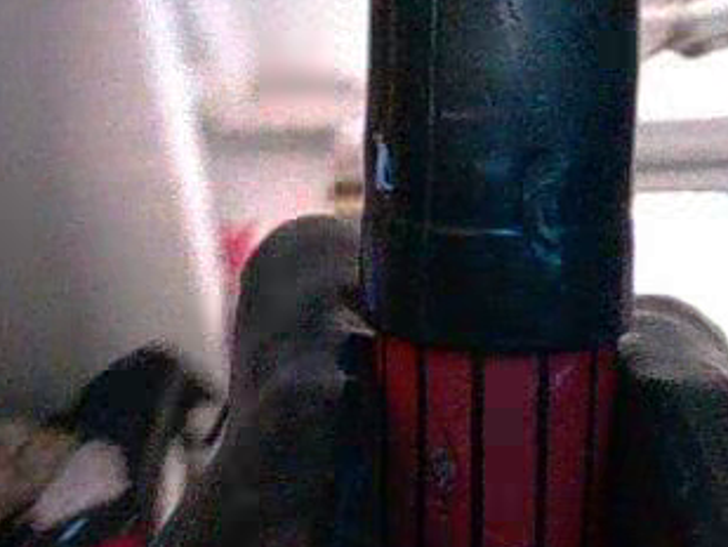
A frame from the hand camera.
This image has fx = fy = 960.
the spot at pixel (411, 279) depth from viewpoint: 0.074 m
the spot at pixel (460, 208) depth from viewpoint: 0.071 m
the spot at pixel (439, 232) depth from viewpoint: 0.072 m
the spot at pixel (460, 331) depth from viewpoint: 0.072 m
the spot at pixel (592, 107) depth from viewpoint: 0.071 m
the spot at pixel (458, 232) depth from viewpoint: 0.072 m
the spot at pixel (592, 107) → the spot at pixel (460, 208) length: 0.012 m
camera range to the spot at pixel (399, 38): 0.071 m
